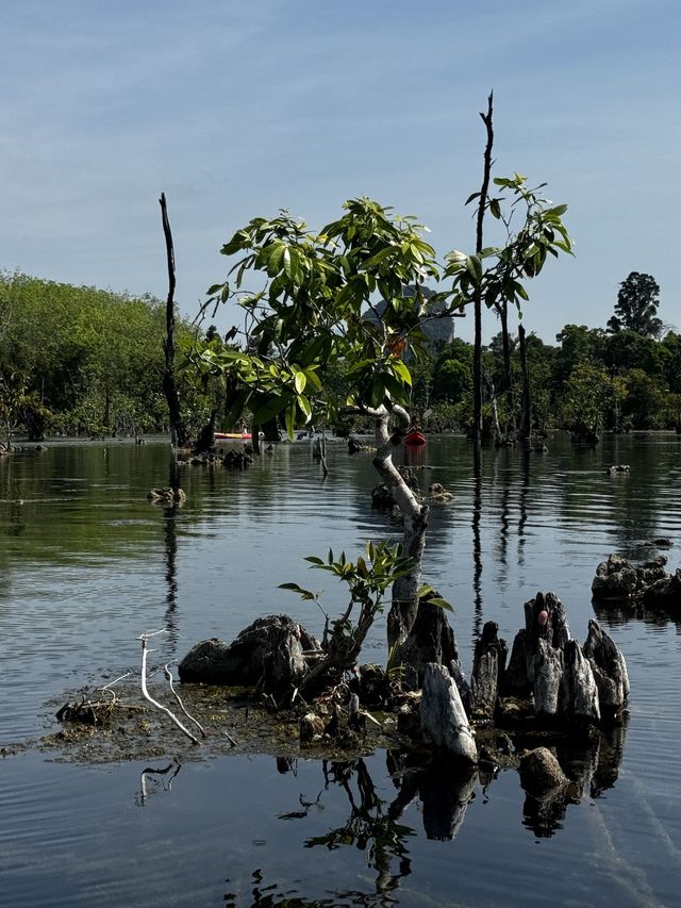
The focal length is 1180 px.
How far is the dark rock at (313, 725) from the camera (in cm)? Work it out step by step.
Opposite edges: (310, 712), (310, 741)
Actual span: about 32.0 cm
Span in the image = 741 - 712 = 29 px
Depth = focal length * actual span / span in the image = 1180 * 32.0 / 29 = 1302.1 cm
